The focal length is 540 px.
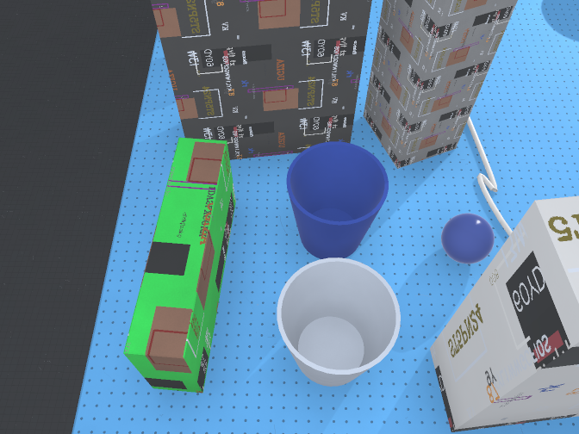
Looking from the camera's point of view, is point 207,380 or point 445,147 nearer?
point 207,380

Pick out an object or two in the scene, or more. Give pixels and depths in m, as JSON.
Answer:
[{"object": "box", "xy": [184, 269], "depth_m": 0.363}, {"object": "cup", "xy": [335, 196], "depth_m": 0.477}]

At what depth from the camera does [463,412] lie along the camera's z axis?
1.184 feet

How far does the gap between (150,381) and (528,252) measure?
0.274 m

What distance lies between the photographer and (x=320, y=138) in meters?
0.512

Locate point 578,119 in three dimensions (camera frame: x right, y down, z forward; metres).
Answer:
(0.298, -0.101, 0.551)

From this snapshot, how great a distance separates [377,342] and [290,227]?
0.140m

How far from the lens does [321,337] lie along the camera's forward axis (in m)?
0.425

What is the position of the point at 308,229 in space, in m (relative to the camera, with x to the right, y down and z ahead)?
(0.015, 0.010, 0.418)

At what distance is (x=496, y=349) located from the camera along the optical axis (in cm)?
29.9

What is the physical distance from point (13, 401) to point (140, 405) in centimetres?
93.8

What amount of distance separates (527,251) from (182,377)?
0.789ft

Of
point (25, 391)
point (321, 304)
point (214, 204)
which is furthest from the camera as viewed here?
point (25, 391)

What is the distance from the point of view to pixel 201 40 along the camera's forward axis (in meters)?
0.397

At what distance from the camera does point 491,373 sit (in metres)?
0.309

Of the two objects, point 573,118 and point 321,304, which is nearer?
point 321,304

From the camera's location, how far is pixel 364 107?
55.9cm

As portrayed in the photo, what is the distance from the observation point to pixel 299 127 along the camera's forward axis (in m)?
0.494
